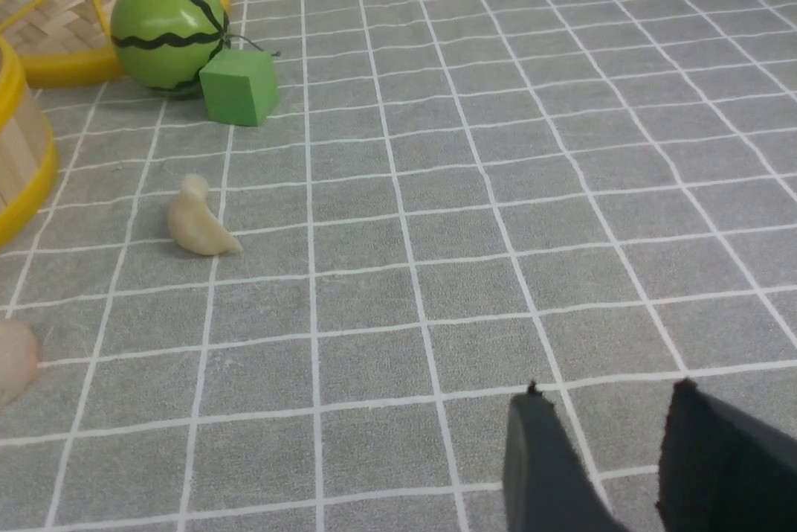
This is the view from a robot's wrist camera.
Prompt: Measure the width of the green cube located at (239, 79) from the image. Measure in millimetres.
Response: 49 mm

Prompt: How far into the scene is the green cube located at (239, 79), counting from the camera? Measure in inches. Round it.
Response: 16 in

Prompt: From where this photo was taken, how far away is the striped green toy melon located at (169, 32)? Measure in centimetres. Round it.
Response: 41 cm

